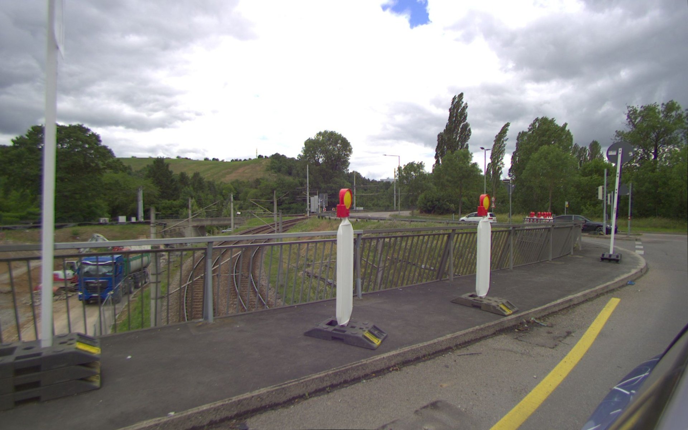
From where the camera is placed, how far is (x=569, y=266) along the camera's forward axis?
8.08 m

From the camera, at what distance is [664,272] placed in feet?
28.2

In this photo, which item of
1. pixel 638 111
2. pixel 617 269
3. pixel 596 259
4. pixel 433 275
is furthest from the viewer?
pixel 638 111

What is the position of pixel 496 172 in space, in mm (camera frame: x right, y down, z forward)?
(30213, -7213, 68532)

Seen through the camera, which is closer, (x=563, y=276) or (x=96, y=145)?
(x=563, y=276)

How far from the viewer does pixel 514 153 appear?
257 feet

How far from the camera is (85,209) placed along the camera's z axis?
7454 centimetres

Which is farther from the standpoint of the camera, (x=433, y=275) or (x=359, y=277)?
(x=359, y=277)

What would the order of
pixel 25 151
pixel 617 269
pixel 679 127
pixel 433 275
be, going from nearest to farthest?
pixel 617 269 < pixel 433 275 < pixel 679 127 < pixel 25 151

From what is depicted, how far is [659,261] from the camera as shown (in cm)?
1065

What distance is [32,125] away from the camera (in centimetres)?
6947

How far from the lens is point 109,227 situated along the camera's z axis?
60.8 metres

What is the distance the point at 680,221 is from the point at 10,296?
220ft

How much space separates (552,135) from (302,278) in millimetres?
59480

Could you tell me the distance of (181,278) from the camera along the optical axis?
29273 mm

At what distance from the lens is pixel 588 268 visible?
25.8ft

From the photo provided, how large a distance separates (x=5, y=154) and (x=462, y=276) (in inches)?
3249

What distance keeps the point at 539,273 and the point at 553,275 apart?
24 centimetres

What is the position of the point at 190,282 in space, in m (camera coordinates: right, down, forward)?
(-12.02, 5.52, 28.66)

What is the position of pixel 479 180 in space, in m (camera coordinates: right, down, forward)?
(20.54, -4.26, 52.18)

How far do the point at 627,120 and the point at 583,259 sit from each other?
55.2 metres

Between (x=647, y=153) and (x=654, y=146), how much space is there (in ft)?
11.8

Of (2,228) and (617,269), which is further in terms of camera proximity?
(2,228)
